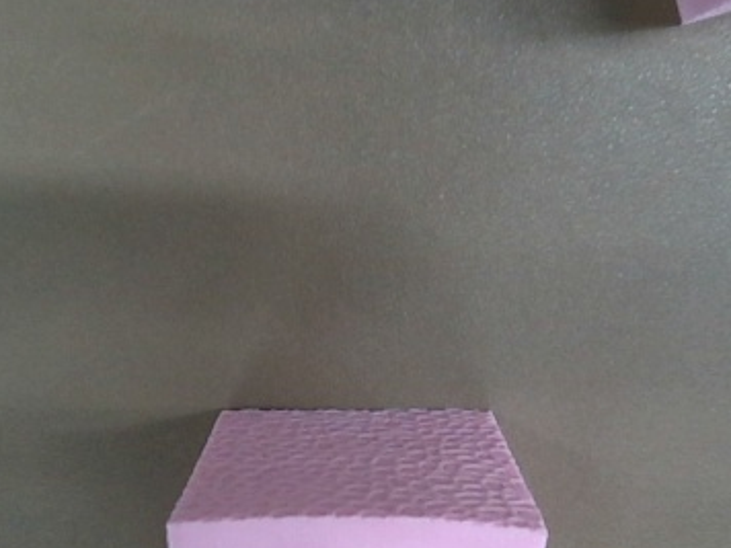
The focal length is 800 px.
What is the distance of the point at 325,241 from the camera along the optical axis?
174 mm

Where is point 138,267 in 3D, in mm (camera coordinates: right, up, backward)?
(-49, 1, -177)

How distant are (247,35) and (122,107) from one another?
1.19 inches

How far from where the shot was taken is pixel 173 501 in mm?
183

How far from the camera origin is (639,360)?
0.174m

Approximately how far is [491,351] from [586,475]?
37 mm

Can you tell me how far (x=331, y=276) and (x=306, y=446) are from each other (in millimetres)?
41

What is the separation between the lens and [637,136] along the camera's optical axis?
168 mm

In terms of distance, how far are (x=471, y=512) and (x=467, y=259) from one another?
0.214ft

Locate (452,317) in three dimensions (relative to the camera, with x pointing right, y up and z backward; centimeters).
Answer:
(1.9, -1.0, -17.5)

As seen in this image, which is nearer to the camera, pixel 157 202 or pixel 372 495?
pixel 372 495

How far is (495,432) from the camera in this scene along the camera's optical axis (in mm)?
164

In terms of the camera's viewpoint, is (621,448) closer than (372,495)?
No

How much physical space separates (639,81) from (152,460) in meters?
0.136

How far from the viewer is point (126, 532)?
0.605ft

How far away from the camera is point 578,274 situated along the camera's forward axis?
172 millimetres

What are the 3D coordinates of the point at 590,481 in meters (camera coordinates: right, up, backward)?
(0.052, -0.048, -0.178)

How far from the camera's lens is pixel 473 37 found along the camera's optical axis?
167mm

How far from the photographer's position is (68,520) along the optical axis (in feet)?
0.606

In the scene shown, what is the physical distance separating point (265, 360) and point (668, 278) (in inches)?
3.57
